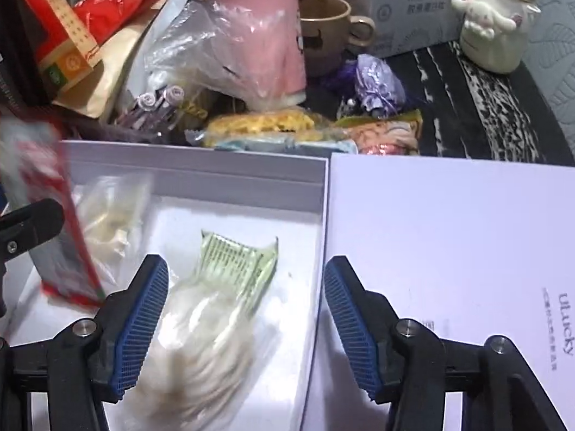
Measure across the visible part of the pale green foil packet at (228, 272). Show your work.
Physical size ~ 4.8 cm
Edges: (198, 269), (272, 278)
Apparent size = sqrt((272 - 198)**2 + (278 - 269)**2) = 75 px
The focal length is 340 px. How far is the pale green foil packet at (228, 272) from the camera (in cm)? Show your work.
Distance from the camera = focal length * physical size / apparent size = 340 * 4.8 / 75 = 21.8 cm
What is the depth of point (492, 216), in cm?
14.7
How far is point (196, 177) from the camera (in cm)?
23.3
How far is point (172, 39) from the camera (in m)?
0.20
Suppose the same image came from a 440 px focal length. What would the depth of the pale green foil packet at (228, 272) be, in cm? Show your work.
Distance from the camera = focal length * physical size / apparent size = 440 * 4.8 / 75 = 28.2 cm
